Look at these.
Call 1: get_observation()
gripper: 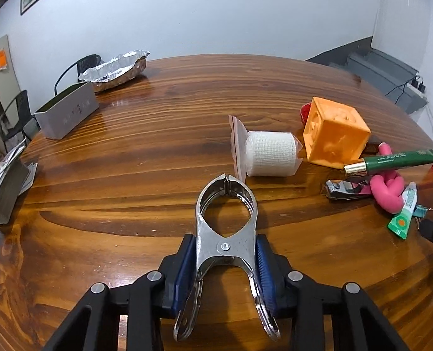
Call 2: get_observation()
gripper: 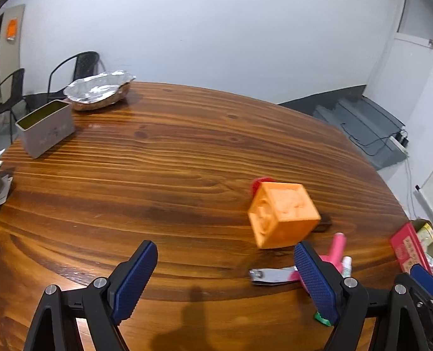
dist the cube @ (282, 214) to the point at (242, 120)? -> roughly 0.323 m
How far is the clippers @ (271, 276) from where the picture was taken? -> roughly 0.161 m
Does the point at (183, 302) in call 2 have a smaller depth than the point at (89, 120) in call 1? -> yes
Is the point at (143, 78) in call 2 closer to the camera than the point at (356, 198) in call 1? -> no
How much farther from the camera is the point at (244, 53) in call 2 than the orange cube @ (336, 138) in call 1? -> 1.303 m
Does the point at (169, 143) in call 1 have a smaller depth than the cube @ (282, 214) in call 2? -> no
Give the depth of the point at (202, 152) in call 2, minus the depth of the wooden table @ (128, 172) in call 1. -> 0.135 m
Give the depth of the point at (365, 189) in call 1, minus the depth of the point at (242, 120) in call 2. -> -0.303 m
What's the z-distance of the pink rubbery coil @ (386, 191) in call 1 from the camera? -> roughly 0.124 m
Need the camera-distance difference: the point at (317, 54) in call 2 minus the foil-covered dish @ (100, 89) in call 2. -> roughly 0.912 m
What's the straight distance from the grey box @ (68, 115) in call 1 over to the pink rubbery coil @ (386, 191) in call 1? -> roughly 0.433 m
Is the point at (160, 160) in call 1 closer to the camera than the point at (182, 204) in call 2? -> yes
